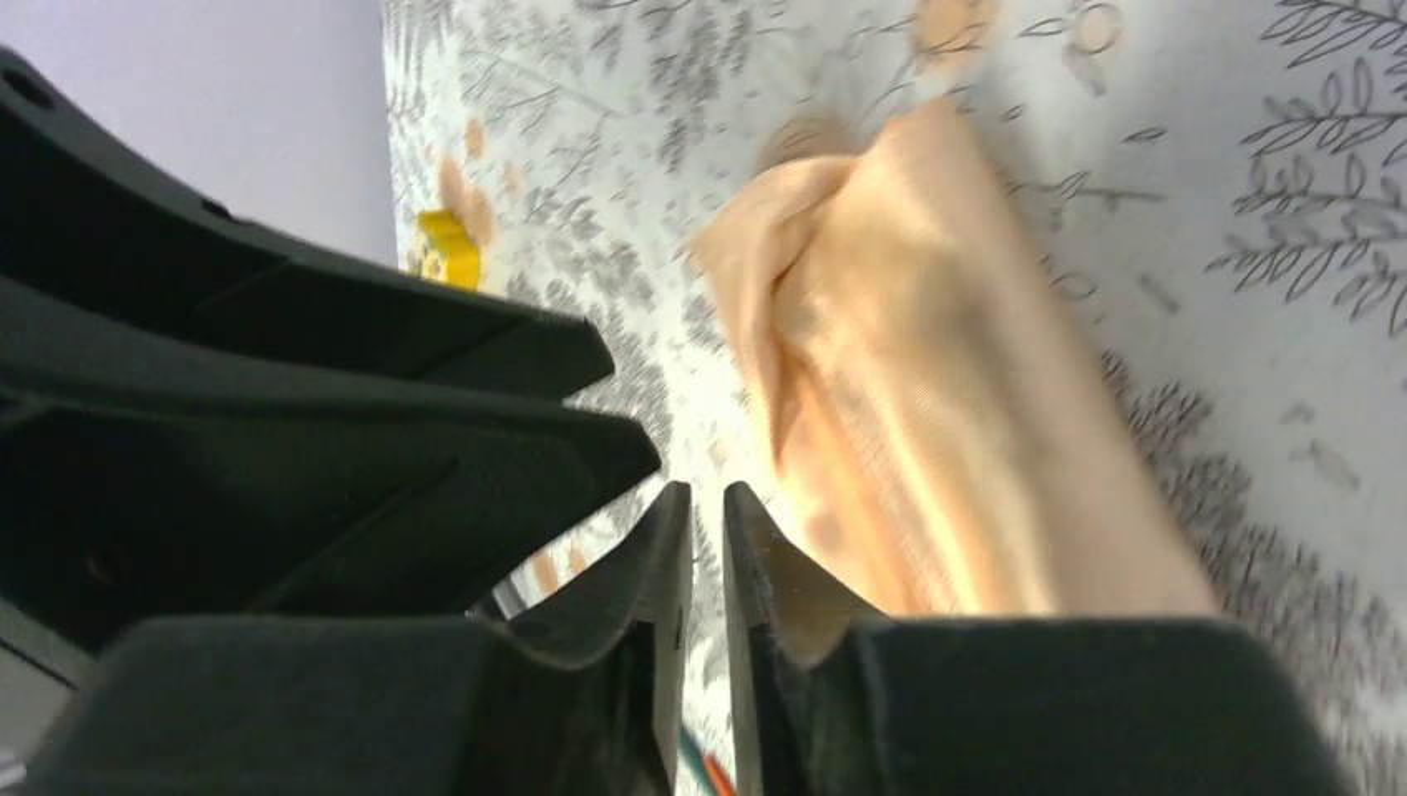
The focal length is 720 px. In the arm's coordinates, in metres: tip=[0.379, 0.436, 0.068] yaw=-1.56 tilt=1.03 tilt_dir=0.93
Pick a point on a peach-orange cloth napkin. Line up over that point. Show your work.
Peach-orange cloth napkin: at (969, 488)
Going straight down, the gripper lands at: (706, 494)
Gap right in the image ≈ 0.038 m
Gap up in the image ≈ 0.006 m
Image right, in the arm's axes = (cos(yaw), sin(yaw)) = (cos(-1.56), sin(-1.56)) = (0.011, -1.000)
Image up, in the arm's axes = (-sin(yaw), cos(yaw)) = (1.000, 0.011)
Move = gap right × image right + gap up × image up = 0.038 × (0.011, -1.000) + 0.006 × (1.000, 0.011) = (0.006, -0.038) m
Goal = tip + move = (0.379, 0.436) + (0.006, -0.038) = (0.385, 0.398) m
Distance to move = √(0.006² + (-0.038)²) = 0.038 m
Already lined up (within 0.02 m)? 0.038 ≥ 0.02, so no
